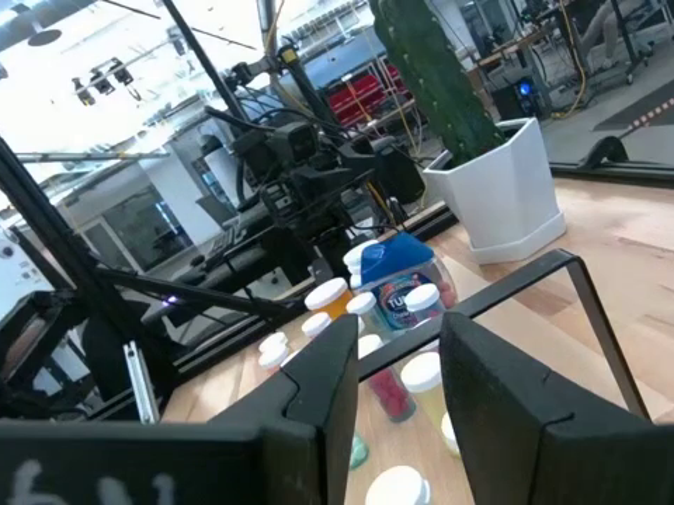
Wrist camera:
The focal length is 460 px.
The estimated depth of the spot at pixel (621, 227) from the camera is 48.6 centimeters.
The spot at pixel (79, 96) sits 374.0 centimeters from the camera.
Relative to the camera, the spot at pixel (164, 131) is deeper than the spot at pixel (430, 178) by 339.6 centimeters.
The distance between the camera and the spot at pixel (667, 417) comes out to 27.1 centimeters.
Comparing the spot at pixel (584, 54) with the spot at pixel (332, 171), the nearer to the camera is the spot at pixel (332, 171).
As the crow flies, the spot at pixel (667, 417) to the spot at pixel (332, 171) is 41.8 centimeters.
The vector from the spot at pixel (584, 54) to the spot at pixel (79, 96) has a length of 431.0 centimeters.
